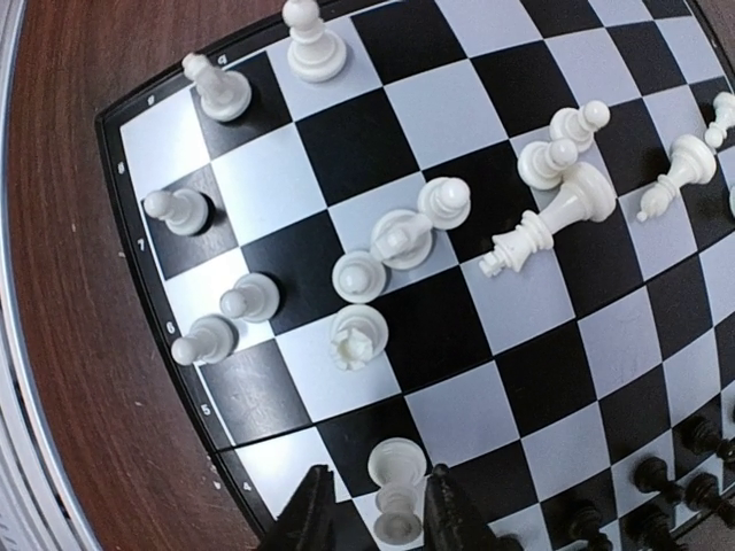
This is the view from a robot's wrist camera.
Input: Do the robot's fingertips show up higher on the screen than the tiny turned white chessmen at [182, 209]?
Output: no
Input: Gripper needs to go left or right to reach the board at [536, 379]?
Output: right
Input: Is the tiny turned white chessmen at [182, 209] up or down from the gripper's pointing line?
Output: up
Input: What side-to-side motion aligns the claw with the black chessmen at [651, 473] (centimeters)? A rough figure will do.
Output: right: 11 centimeters
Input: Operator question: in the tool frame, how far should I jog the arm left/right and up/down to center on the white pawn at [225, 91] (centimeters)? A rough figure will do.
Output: left: 5 centimeters, up: 10 centimeters
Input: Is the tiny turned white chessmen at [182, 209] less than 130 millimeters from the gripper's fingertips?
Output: yes
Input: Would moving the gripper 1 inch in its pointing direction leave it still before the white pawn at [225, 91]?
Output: yes
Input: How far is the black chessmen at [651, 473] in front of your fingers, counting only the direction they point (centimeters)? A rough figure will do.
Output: about 1 centimeter
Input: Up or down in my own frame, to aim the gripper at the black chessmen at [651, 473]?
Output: down
